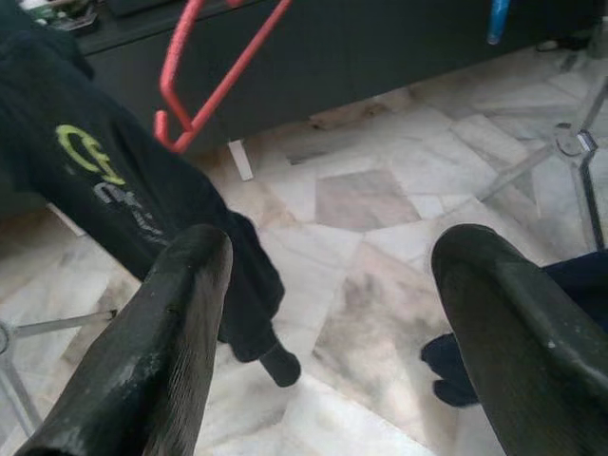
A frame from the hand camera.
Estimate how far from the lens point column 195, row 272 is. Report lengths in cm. approx. 7.5cm
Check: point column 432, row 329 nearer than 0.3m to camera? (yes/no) no
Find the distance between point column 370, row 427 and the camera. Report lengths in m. approx. 0.677m
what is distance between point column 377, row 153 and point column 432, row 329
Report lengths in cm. approx. 57.8cm
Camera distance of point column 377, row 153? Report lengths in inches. approx. 45.4in
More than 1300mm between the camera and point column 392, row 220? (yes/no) no
